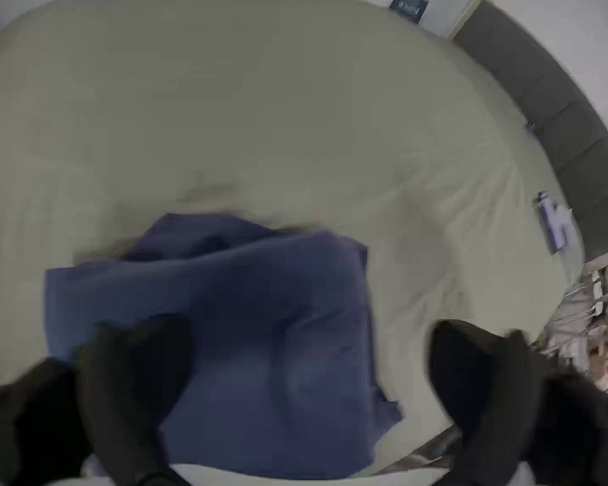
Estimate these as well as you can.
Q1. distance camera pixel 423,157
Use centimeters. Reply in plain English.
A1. I'd estimate 26.8 centimetres.

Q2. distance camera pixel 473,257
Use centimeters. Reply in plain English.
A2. I'd estimate 24.7 centimetres.

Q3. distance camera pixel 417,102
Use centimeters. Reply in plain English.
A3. I'd estimate 32.0 centimetres.

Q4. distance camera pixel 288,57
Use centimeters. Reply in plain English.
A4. I'd estimate 25.2 centimetres.

